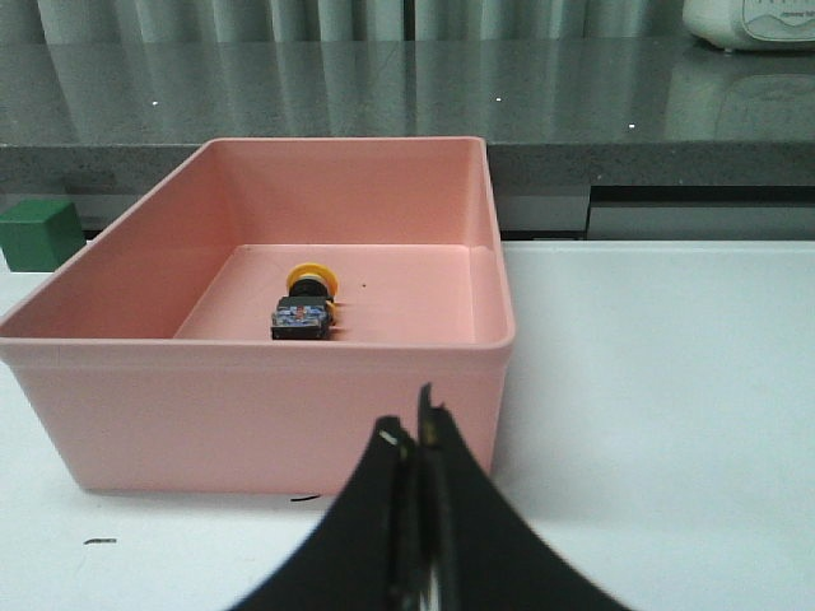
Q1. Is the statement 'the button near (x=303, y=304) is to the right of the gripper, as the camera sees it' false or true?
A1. false

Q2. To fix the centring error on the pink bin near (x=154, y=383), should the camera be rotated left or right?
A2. left

